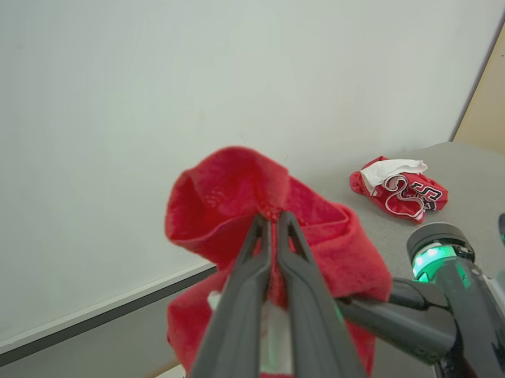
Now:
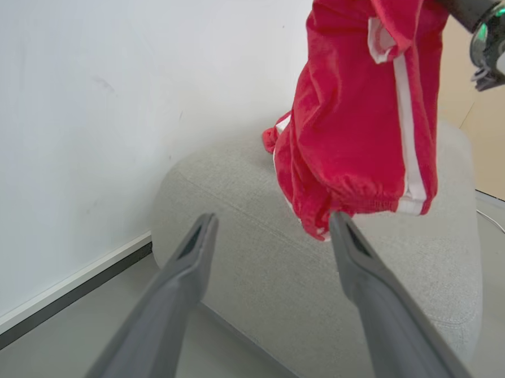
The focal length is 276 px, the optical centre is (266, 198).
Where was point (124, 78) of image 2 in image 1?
[254, 132]
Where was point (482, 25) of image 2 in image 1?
moved
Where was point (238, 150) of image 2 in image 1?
[329, 187]
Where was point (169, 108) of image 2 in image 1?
[280, 151]
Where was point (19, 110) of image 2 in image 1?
[193, 152]
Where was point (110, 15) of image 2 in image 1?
[251, 93]
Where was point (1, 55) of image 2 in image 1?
[190, 120]
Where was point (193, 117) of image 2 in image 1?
[297, 157]
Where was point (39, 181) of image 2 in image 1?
hidden
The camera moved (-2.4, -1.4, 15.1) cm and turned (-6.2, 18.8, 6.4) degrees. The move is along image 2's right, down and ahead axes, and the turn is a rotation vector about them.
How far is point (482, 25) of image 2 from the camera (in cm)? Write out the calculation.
In image 1: it moved, so can't triangulate
Estimated depth ≈ 19.6 cm
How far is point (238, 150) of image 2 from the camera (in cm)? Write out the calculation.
In image 1: (329, 187)
Lens distortion: small
With the camera's turn undone = (329, 187) rotated by (6.2, -18.8, -6.4) degrees = (234, 155)
Disparity in y = 155 − 150 = 5 px, too small to triangulate
Estimated depth ≈ 53.4 cm
